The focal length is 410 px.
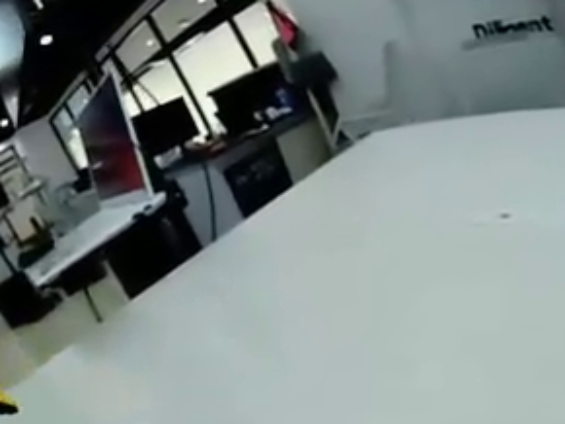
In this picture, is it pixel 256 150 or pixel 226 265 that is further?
pixel 256 150

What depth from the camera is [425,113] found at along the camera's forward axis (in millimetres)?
2135

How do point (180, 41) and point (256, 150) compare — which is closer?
point (256, 150)

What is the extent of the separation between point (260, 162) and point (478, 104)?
1.24 metres

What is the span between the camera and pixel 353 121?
2433 millimetres

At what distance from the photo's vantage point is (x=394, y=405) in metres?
0.25

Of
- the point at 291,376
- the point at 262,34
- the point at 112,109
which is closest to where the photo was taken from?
the point at 291,376

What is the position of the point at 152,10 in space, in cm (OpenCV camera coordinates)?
(-114.7, -212.2, 375.4)

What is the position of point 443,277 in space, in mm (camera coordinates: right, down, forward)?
(158, 54, 377)

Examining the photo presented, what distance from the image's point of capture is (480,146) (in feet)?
2.33

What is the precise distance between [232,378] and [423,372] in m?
0.17

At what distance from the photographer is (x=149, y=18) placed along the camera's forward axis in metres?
3.87

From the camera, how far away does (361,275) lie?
43.6 centimetres

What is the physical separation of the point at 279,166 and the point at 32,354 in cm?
202.7

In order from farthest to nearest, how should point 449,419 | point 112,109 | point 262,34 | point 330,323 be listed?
point 262,34 → point 112,109 → point 330,323 → point 449,419

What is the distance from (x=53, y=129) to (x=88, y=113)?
4487mm

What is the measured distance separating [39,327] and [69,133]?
274.1 centimetres

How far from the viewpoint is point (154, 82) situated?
4.21 m

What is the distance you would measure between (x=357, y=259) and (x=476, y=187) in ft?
0.75

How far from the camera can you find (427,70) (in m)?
2.06

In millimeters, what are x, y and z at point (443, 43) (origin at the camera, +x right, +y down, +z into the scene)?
(907, -911, 1981)

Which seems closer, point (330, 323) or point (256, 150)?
point (330, 323)

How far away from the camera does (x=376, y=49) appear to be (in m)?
2.20
